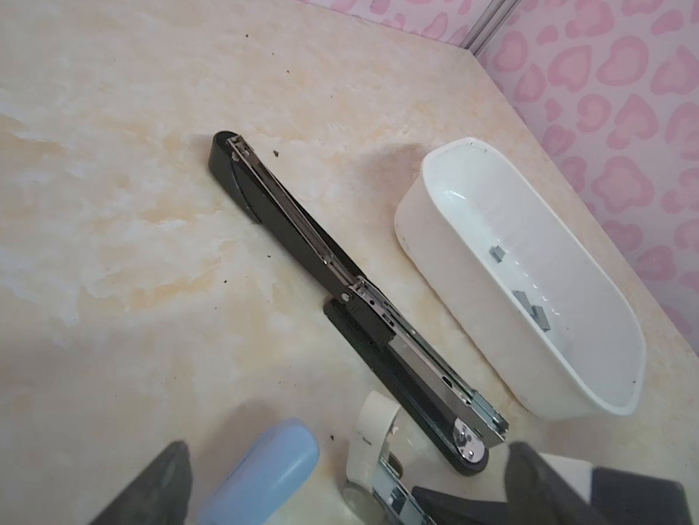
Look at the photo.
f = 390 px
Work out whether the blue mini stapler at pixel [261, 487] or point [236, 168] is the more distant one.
Probably point [236, 168].

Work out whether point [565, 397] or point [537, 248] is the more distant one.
Probably point [537, 248].

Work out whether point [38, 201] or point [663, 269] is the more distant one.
Probably point [663, 269].

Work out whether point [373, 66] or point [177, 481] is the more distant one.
Probably point [373, 66].

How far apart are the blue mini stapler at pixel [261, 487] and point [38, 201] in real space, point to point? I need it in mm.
Best guess: 192 millimeters.

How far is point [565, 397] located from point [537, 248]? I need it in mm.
About 168 millimeters.

